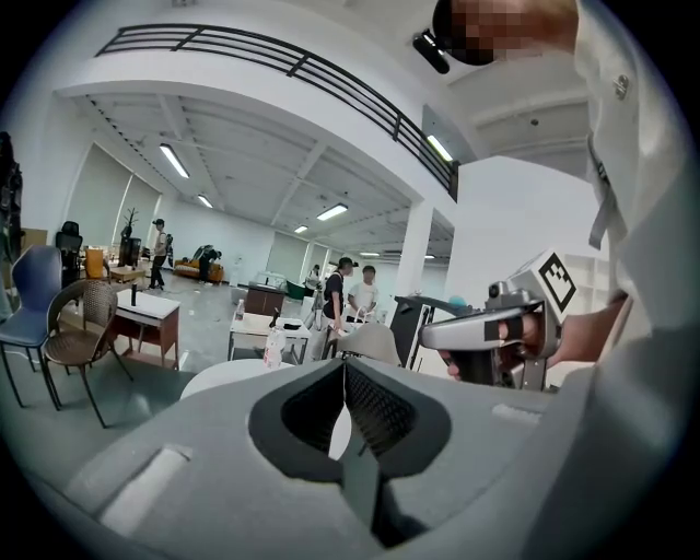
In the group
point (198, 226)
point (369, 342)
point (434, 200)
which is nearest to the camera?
point (369, 342)

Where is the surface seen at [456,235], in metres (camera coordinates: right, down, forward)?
(1.954, -0.746, 2.548)

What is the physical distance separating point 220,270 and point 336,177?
481.4cm

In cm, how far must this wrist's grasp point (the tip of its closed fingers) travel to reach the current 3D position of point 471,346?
11.2

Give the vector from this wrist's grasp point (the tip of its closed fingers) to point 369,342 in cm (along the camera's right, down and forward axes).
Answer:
(17.3, 46.5, 113.5)

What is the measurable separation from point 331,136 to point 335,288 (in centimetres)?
172.7

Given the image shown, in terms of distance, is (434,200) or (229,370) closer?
(229,370)

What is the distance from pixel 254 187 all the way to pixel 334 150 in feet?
8.147

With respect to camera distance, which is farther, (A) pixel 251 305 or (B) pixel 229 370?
(A) pixel 251 305

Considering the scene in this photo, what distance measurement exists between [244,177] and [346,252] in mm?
3734

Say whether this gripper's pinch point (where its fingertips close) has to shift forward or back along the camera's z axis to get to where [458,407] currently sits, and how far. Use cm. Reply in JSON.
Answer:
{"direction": "back", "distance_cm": 4.9}

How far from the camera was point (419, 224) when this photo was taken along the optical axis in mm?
2111

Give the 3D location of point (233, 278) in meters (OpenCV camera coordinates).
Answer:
(-3.561, 0.021, 4.612)

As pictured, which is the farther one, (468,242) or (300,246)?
(300,246)

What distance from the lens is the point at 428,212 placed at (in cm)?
213.3

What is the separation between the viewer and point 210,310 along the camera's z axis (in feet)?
9.544

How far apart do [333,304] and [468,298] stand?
6.959 feet

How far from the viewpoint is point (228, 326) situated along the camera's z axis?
2.582m

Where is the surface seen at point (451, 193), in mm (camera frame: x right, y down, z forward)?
(2050, -1659, 2688)

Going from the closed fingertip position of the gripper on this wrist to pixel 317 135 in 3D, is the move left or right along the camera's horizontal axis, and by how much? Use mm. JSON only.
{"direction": "left", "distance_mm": 294}

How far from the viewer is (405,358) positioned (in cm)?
134.0

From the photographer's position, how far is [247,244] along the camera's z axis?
4.708 meters

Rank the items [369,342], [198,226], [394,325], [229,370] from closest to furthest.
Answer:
[229,370] → [369,342] → [394,325] → [198,226]

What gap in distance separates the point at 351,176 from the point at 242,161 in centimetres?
201.5

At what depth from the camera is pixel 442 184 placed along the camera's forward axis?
2557mm

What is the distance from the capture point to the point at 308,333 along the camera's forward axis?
1.556 meters

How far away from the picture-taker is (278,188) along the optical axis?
321.2 centimetres
